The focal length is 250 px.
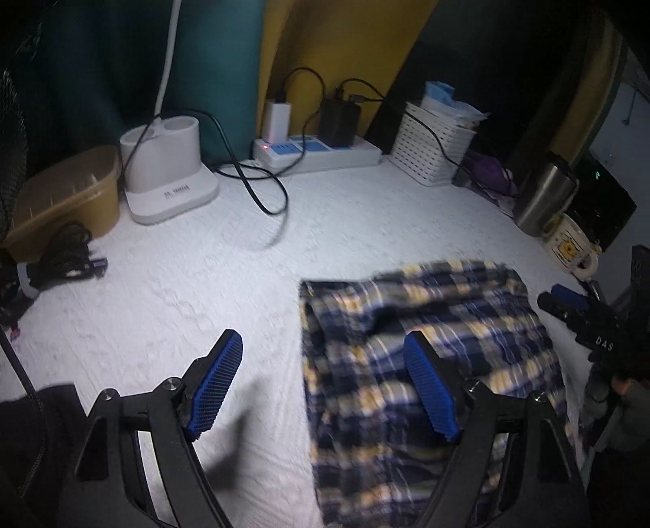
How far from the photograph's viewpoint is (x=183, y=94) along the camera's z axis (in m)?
0.180

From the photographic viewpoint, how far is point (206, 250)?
0.195 metres

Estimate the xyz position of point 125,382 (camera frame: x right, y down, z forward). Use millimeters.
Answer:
(-126, 72, 109)

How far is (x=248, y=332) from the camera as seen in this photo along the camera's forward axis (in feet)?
0.524

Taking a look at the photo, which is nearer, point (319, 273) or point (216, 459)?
point (216, 459)

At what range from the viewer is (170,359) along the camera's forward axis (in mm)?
131

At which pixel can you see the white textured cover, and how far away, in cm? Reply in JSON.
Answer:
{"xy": [202, 284], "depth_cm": 17.4}

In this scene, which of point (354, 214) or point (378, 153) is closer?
point (354, 214)

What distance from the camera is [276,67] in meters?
0.236

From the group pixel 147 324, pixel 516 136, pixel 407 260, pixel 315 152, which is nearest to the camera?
pixel 147 324

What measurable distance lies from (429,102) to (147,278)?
0.402 m

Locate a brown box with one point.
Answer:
(65,202)

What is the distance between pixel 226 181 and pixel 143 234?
0.120m

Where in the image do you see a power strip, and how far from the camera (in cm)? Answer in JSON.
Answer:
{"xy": [317, 152], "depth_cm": 30.6}

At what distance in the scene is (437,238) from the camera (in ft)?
0.918

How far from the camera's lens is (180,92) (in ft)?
0.579

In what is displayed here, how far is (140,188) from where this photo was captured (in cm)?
20.2

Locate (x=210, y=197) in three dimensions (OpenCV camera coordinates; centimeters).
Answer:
(-11.8, -7.5, 23.4)

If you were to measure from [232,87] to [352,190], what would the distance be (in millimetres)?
192

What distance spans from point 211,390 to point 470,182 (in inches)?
20.34
